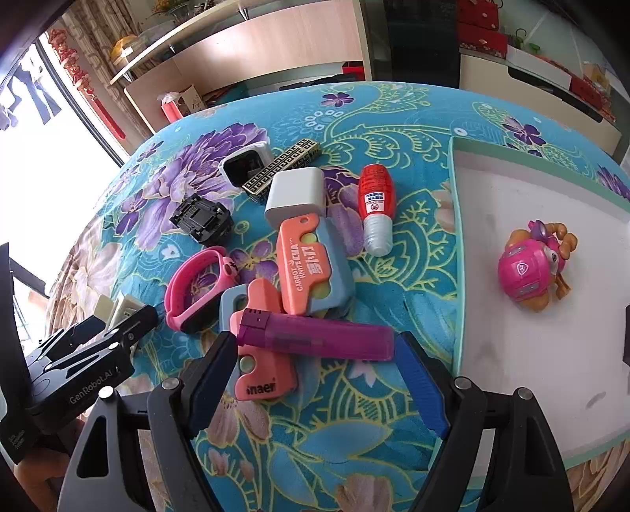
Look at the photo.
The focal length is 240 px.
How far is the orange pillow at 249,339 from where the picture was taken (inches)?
not visible
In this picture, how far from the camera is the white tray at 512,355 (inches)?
3.9
